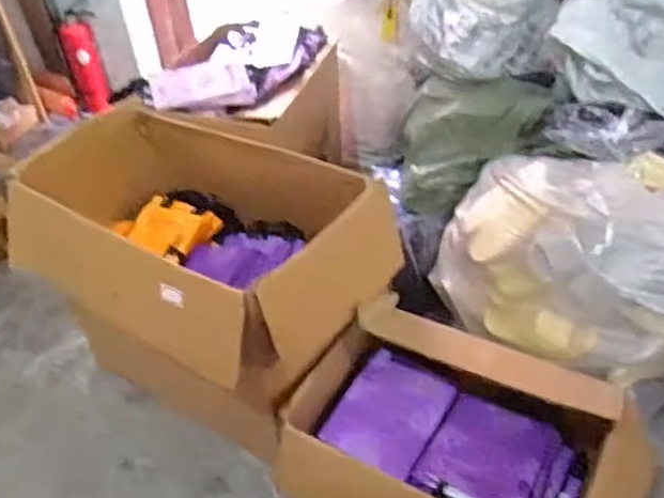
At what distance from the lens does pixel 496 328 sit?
1447 mm

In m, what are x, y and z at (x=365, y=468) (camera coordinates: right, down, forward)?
(0.068, 0.457, 1.332)

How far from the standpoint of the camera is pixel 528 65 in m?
1.68

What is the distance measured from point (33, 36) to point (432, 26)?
1.71 m

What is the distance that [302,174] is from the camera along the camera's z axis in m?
1.78

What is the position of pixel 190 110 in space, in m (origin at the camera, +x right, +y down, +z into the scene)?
(-0.360, -0.350, 1.669)

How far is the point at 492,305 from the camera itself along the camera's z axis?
145.7 cm

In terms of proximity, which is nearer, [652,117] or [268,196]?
[652,117]

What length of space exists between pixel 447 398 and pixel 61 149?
1.07m

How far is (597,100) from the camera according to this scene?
1483 millimetres

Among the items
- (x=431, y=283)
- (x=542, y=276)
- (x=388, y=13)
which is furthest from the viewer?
(x=388, y=13)

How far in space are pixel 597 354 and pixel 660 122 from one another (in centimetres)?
50.4

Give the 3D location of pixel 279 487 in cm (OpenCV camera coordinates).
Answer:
(-11.1, 50.7, 135.3)

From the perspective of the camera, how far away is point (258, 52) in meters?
1.77

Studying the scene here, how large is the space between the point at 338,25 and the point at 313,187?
51.1cm

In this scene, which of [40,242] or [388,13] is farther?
[388,13]

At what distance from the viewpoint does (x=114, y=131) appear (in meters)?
1.61

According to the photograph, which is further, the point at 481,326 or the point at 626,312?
the point at 481,326

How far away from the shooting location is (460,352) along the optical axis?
4.022ft

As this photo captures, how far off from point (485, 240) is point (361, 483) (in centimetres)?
59.5

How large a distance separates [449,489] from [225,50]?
125.9cm

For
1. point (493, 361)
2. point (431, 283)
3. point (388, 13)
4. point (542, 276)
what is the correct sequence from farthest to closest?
point (388, 13) → point (431, 283) → point (542, 276) → point (493, 361)
